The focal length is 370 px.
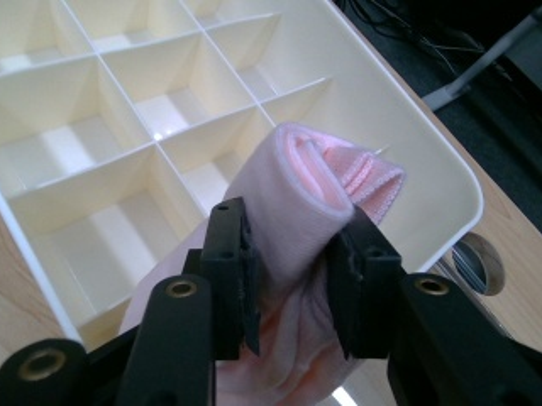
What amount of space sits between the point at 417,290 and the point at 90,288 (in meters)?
0.16

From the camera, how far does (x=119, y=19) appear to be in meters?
0.23

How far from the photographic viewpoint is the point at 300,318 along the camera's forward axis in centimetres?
9.4

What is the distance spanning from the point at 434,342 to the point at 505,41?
149.9cm

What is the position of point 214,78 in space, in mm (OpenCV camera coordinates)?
(-34, -75, 220)

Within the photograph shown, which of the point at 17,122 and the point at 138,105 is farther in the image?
the point at 138,105

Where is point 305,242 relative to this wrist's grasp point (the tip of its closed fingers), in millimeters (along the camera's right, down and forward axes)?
(5, 1, -26)

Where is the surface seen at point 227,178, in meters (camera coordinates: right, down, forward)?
(-0.027, -0.015, 0.229)

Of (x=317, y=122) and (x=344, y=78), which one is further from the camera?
(x=317, y=122)

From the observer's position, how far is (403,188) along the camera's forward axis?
0.747 ft

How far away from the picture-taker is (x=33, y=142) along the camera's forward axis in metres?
0.19

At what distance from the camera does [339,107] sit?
0.778 ft

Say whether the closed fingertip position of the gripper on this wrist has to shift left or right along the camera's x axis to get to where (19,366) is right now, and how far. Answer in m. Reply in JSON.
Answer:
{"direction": "left", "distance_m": 0.042}

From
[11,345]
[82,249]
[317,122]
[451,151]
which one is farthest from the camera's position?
[317,122]

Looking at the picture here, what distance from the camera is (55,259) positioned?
172 mm

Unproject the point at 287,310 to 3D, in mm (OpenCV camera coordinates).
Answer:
(4, 27, 93)

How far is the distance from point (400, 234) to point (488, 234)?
11.0 cm

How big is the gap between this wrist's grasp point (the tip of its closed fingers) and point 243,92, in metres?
0.12

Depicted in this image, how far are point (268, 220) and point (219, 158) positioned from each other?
0.15m

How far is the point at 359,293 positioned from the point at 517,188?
5.119 ft

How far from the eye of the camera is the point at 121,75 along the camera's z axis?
0.645 ft

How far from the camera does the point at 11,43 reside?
0.666 feet

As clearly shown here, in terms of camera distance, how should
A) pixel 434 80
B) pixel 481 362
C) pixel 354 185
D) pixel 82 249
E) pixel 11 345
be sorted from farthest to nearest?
pixel 434 80 → pixel 82 249 → pixel 11 345 → pixel 354 185 → pixel 481 362

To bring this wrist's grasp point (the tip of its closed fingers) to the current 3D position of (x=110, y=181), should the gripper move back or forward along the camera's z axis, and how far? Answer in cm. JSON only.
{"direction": "forward", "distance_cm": 5.8}

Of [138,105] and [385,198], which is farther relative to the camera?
[138,105]

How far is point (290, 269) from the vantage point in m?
0.09

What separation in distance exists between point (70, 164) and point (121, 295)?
0.08m
